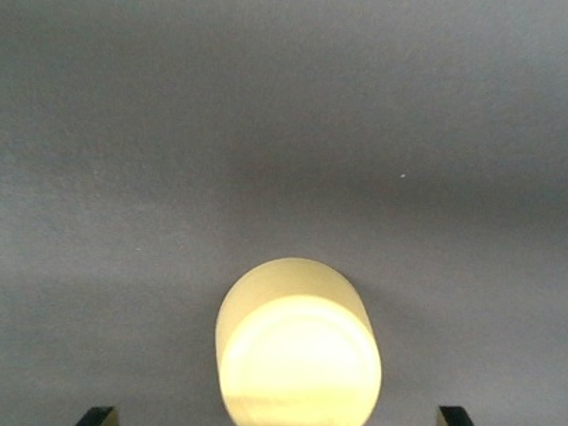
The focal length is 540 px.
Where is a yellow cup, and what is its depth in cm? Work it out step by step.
Position in the image: (300, 373)
Endpoints: (218, 369), (374, 343)
Size in pixels = √((374 - 218)² + (369 - 343)²) = 158 px
Physical size ≈ 5.6 cm
Depth = focal length × physical size / size in pixels = 540 × 5.6 / 158 = 19.1 cm
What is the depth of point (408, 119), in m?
0.282
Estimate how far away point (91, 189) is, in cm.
27.0
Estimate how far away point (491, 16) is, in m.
0.285
